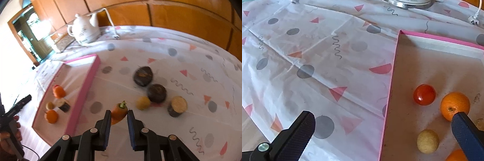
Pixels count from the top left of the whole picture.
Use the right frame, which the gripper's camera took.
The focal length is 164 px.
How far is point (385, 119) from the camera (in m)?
0.17
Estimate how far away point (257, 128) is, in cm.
18.9
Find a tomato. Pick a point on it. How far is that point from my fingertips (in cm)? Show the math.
Where the fingertips would meet: pixel (382, 106), depth ~ 13.1 cm
Tomato: pixel (424, 94), depth ~ 20.4 cm
Ahead = object depth - fingertip depth = 20.4 - 13.1 = 7.3 cm
Right of the fingertips ~ 5.4 cm
Down from the fingertips ~ 0.5 cm
Straight-line distance = sqrt(ahead**2 + right**2 + down**2) = sqrt(7.3**2 + 5.4**2 + 0.5**2) = 9.1 cm
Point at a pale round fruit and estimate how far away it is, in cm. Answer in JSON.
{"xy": [427, 141], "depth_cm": 15.8}
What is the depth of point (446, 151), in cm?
16.8
